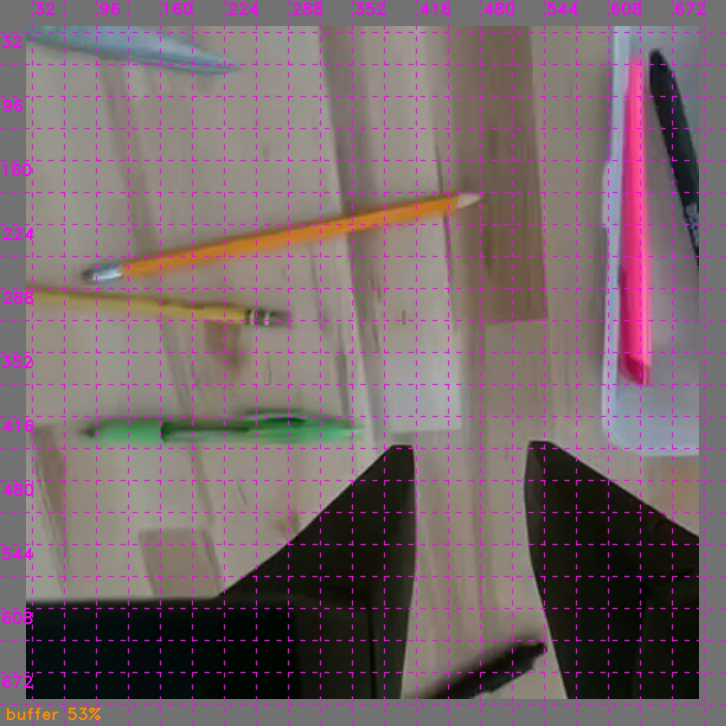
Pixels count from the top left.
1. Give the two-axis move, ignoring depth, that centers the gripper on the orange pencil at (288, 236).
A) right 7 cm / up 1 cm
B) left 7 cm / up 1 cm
B
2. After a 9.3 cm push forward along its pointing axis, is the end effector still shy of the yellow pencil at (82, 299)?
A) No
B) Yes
B
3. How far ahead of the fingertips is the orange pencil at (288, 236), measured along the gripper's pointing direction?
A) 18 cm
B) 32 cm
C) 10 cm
A
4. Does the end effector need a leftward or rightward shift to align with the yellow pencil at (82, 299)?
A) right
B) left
B
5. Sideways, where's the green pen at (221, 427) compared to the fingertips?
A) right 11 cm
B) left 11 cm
B
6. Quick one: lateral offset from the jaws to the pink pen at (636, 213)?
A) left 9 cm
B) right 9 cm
B
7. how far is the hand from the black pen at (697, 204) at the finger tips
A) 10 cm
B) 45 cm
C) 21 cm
C
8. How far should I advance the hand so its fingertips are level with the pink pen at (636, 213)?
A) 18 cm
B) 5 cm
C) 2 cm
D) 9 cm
A
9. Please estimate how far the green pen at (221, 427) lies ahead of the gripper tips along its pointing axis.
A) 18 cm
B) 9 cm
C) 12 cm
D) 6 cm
A
